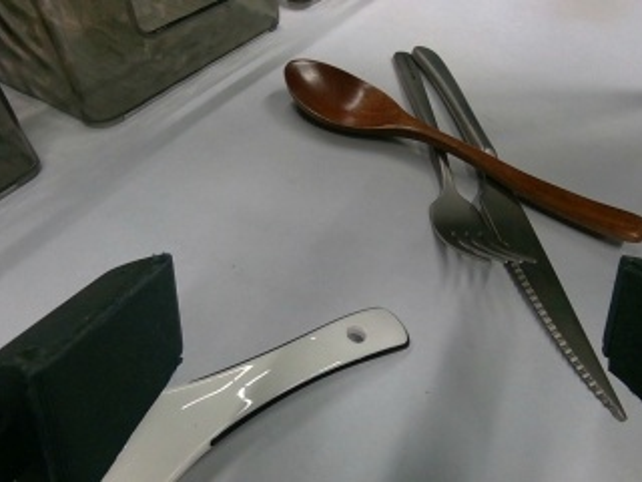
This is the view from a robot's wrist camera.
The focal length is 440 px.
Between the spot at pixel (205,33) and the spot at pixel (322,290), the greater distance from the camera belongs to the spot at pixel (205,33).
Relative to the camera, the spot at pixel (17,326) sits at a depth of 146mm.
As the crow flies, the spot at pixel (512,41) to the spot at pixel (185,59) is 227mm.
